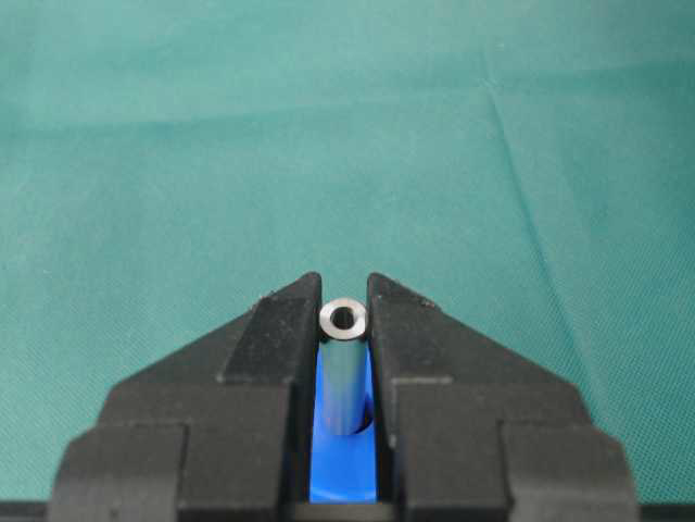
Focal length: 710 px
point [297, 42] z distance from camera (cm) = 33.9
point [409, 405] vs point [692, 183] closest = point [409, 405]
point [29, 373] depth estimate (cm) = 25.2
